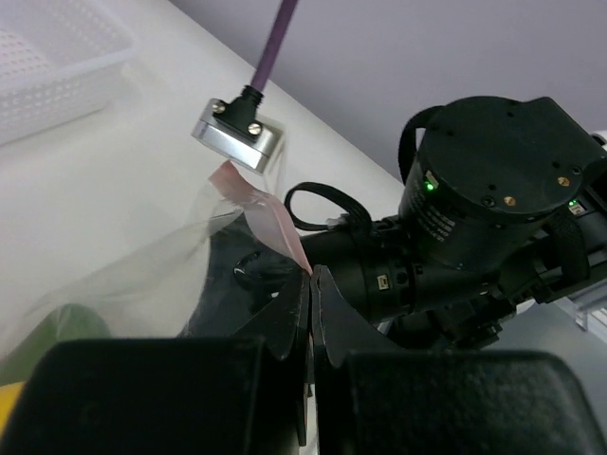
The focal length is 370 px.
Prompt: How far away from the viewer does the surface at <517, 132> sit?
Response: Approximately 13.7 centimeters.

Prompt: How far away from the viewer does the surface at <47, 85> sit?
Response: Approximately 35.1 centimeters.

Prompt: How far away from the viewer does the surface at <372, 246> sit?
Response: Approximately 19.1 centimeters.

Prompt: How far away from the viewer does the surface at <445, 102> sit?
Response: Approximately 58.6 centimeters.

Prompt: How far away from the viewer does the surface at <73, 18> sit?
Response: Approximately 45.7 centimeters.

Prompt: How far away from the viewer does the surface at <376, 26> sit?
Response: Approximately 57.6 centimeters.

Prompt: In this picture, how far from the camera is the surface at <484, 321>?
Response: The camera is 34.7 centimeters from the surface at <484, 321>.

Prompt: Determine the distance from the surface at <484, 321> to the surface at <47, 85>.
Response: ~47.2 centimeters

